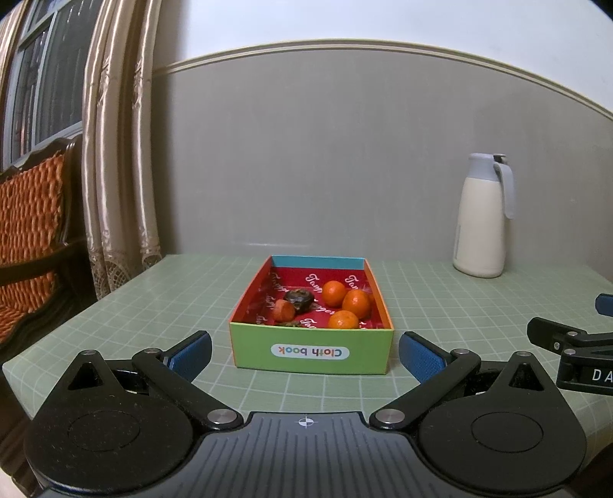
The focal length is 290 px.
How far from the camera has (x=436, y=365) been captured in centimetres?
9.9

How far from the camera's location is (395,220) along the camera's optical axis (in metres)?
0.658

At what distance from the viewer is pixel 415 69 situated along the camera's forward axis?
0.536m

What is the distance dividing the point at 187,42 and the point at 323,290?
785 mm

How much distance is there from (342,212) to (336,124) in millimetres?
213

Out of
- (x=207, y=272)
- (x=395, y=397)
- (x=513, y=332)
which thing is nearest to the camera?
(x=395, y=397)

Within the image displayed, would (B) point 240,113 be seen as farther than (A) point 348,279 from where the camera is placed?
Yes

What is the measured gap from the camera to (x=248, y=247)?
28.74 inches

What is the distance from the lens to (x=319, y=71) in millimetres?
573

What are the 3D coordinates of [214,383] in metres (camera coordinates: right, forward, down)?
(-0.094, 0.266, 0.122)

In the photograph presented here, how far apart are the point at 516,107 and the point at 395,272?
1.866ft

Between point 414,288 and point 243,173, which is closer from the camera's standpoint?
point 414,288

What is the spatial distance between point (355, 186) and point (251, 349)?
0.489m

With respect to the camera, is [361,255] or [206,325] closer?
[206,325]

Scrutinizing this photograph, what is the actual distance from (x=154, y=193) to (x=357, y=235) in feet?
1.886

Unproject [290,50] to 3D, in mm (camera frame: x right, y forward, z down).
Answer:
(-38, 560, -528)

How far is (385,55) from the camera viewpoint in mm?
535

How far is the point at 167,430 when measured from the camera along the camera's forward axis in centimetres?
5.1

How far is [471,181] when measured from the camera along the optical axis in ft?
1.679

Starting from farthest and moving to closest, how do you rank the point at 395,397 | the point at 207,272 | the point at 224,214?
the point at 224,214, the point at 207,272, the point at 395,397

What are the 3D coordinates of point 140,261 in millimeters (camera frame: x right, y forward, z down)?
(-457, 695, -10)

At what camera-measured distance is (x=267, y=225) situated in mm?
706

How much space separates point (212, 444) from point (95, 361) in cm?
5.8
